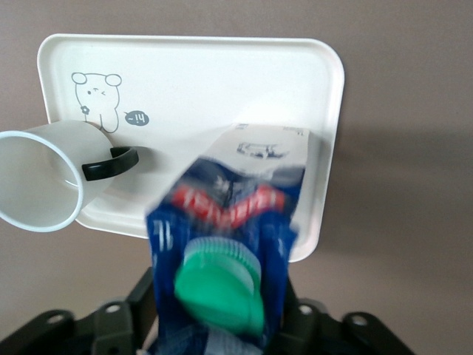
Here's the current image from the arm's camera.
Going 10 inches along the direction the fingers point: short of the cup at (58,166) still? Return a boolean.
False
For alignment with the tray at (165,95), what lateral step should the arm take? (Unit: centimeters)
left: 6.1
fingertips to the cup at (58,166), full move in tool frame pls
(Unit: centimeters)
left: 18.8, then up: 5.6, then forward: 16.0
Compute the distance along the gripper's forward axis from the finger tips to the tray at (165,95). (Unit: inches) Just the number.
5.4
